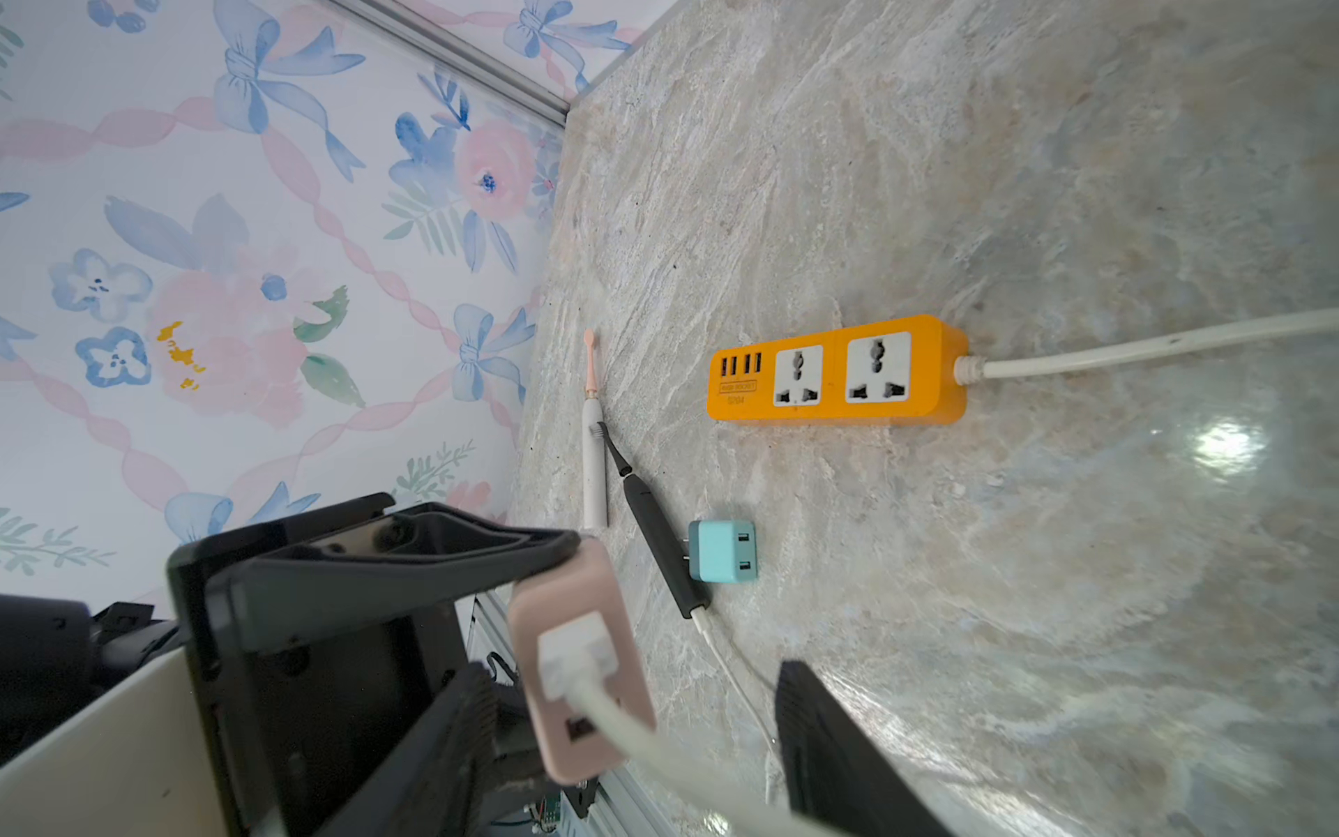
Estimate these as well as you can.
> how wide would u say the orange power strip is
roughly 5.1 cm
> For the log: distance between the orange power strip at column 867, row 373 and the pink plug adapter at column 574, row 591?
Around 21.3 cm.
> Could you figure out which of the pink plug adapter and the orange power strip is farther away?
It's the orange power strip.
